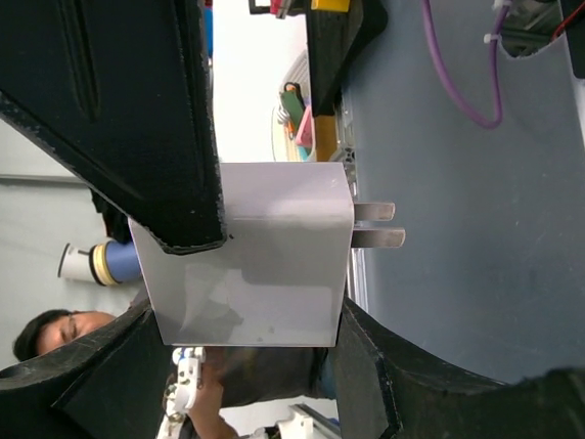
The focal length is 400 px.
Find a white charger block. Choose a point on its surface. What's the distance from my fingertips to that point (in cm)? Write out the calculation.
Where the fingertips would meet: pixel (251, 293), depth ≈ 14.9 cm
White charger block: pixel (268, 289), depth ≈ 10.9 cm
Ahead = object depth − fingertip depth = 10.9 − 14.9 = -4.0 cm
Right of the fingertips ≈ 0.6 cm
Down from the fingertips ≈ -0.6 cm
Distance = √(ahead² + right² + down²) = √((-4.0)² + 0.6² + (-0.6)²) = 4.1 cm
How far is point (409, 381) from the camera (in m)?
0.06
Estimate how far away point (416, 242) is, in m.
0.55
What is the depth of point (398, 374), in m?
0.07
